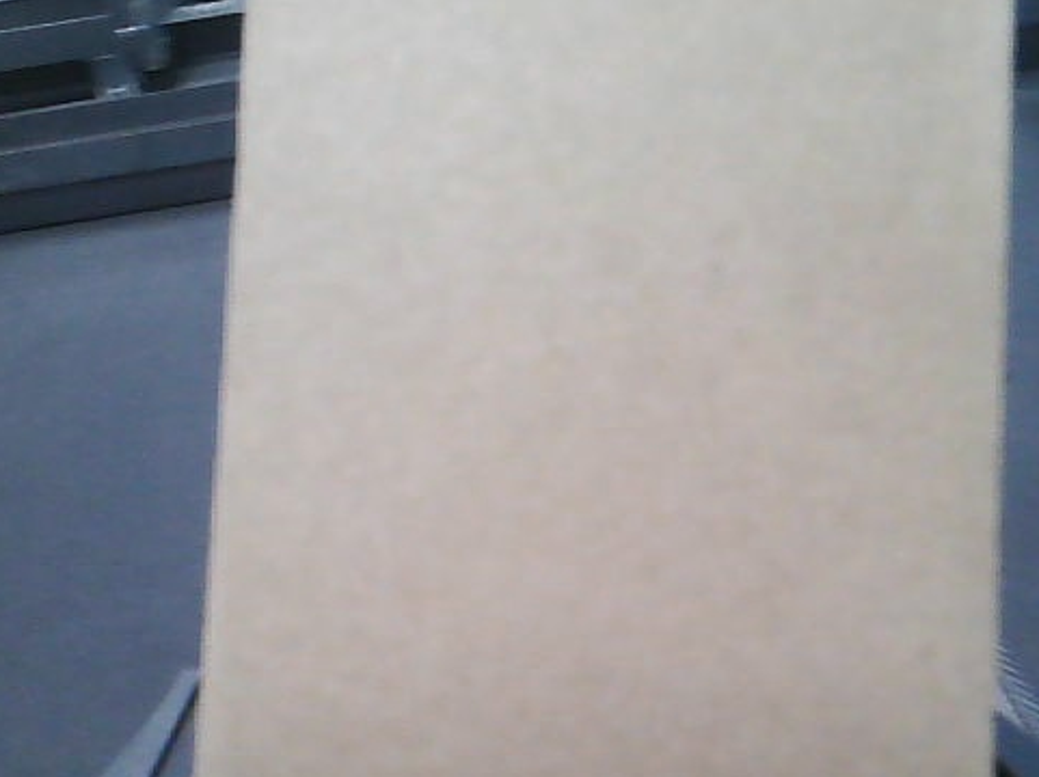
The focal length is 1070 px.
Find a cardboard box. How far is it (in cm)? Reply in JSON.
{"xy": [605, 480], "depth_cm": 7.5}
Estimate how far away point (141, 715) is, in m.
0.535
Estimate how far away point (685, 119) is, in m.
0.076
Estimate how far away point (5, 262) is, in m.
1.004
